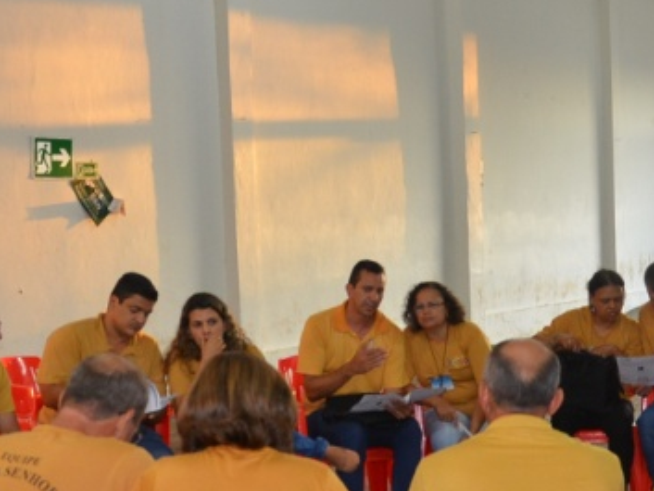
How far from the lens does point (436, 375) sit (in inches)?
230

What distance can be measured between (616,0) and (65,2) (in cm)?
828

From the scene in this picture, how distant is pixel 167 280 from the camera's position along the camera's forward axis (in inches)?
340

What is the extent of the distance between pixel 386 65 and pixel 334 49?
754 mm

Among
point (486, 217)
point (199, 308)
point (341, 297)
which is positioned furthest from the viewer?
point (486, 217)

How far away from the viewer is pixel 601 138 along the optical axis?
14.6m

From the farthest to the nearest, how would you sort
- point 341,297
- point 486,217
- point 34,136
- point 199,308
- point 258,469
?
point 486,217, point 341,297, point 34,136, point 199,308, point 258,469

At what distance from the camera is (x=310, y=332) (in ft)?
19.1

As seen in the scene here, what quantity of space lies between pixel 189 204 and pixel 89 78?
117 cm

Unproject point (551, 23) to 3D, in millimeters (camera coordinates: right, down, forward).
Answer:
(2219, -2197, 13410)

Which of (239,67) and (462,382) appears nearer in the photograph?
(462,382)

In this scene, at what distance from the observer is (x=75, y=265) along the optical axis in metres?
7.97

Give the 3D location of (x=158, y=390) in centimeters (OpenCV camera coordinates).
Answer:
(-69, 59, 548)

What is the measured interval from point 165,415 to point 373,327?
1.08m

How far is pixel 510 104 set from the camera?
1261cm

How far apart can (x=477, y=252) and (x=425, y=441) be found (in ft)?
20.3

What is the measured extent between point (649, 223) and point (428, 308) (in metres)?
10.3

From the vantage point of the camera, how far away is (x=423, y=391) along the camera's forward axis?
555cm

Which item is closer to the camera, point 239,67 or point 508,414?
point 508,414

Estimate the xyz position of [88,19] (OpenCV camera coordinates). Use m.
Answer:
(-1.43, -1.35, 8.09)

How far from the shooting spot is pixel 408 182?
11.1 m

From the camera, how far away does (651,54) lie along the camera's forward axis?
15.7 metres
